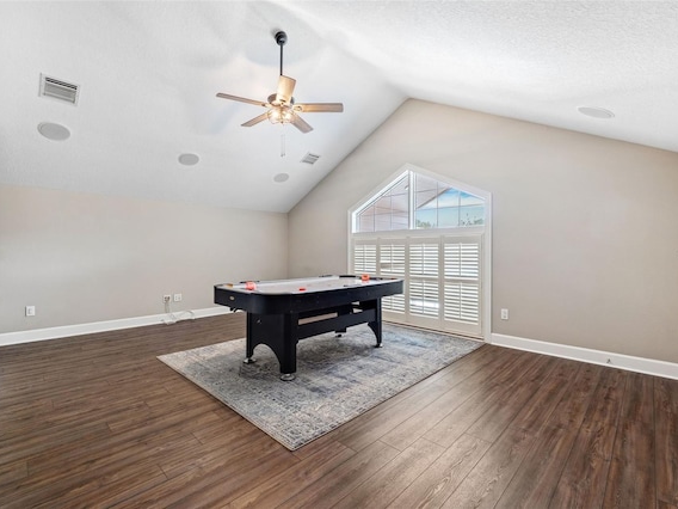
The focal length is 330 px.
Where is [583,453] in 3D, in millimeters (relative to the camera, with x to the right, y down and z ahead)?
(1494, 1217, 2023)

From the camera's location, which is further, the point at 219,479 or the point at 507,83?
the point at 507,83

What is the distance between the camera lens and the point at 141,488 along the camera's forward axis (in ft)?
5.59

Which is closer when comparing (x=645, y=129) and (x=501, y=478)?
(x=501, y=478)

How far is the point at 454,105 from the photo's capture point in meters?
4.64

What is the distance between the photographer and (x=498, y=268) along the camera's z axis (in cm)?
438

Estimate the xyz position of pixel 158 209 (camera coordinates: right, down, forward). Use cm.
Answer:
(-300, -74, 545)

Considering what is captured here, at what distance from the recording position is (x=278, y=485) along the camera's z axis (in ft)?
5.66

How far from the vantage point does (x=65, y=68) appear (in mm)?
3155

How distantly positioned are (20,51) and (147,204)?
2630 millimetres

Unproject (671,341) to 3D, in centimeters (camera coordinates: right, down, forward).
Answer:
(329, 86, 328)

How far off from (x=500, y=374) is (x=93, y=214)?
573 centimetres

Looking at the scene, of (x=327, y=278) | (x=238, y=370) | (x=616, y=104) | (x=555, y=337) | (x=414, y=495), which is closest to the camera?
(x=414, y=495)

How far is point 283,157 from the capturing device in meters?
5.48

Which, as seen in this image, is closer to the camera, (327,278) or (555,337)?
(555,337)

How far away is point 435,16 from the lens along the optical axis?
2.14 m

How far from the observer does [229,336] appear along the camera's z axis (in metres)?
4.63

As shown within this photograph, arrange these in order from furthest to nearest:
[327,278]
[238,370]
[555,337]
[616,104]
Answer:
1. [327,278]
2. [555,337]
3. [238,370]
4. [616,104]

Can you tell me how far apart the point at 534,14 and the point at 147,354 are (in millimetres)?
4584

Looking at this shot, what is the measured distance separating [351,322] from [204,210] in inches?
148

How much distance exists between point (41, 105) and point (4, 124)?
1.63ft

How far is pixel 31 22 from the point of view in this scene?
2.76 m

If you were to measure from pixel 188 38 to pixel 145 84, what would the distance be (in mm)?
779
